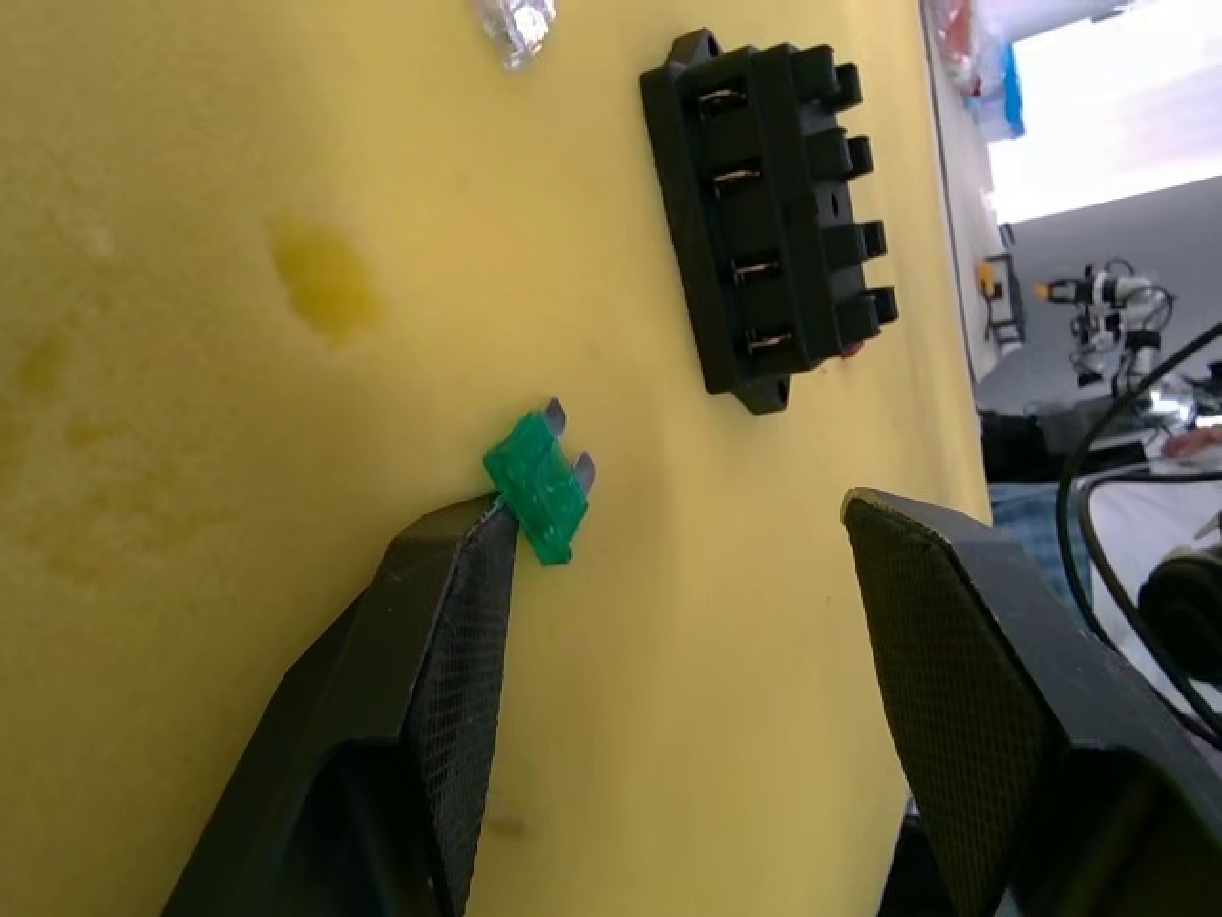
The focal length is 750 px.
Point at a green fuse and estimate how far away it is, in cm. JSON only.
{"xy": [537, 493], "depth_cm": 9.3}
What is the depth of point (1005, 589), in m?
0.07
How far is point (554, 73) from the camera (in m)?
0.12
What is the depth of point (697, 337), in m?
0.15
